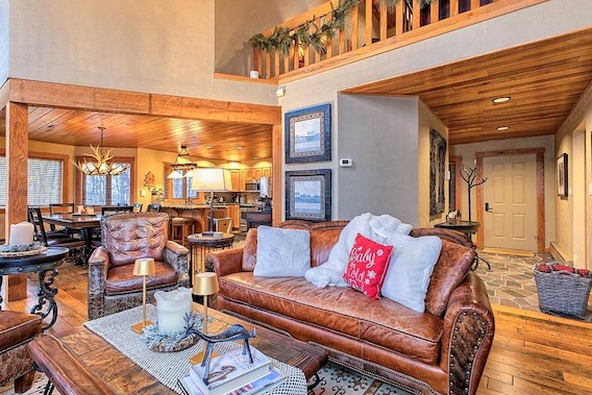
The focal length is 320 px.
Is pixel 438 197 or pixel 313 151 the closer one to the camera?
pixel 313 151

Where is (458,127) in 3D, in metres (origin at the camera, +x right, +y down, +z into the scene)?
(2.87, -1.24, 5.75)

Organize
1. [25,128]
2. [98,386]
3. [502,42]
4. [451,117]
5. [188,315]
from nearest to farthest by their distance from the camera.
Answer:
[98,386] → [188,315] → [502,42] → [25,128] → [451,117]

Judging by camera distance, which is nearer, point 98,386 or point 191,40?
point 98,386

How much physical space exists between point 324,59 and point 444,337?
3379 mm

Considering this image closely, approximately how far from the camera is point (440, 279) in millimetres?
2044

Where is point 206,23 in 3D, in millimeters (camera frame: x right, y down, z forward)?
(-1210, -2354, 4266)

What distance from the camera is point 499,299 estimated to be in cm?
368

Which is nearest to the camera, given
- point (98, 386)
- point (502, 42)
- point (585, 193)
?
point (98, 386)

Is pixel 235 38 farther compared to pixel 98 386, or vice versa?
pixel 235 38

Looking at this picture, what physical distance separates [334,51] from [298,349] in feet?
11.9

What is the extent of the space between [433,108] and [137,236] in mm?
4135

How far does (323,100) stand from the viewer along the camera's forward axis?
4.01 m

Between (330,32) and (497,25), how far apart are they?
180cm

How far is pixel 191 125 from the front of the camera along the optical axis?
504cm

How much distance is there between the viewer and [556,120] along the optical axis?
5306 millimetres

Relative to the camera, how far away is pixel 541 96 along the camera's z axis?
157 inches

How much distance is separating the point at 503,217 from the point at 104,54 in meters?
7.64

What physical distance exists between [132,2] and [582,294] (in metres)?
5.76

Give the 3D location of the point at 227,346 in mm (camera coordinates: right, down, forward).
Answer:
(-323, 701, 1493)

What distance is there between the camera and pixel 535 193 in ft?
21.4

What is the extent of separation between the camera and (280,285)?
2.52 m

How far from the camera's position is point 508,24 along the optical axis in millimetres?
2687
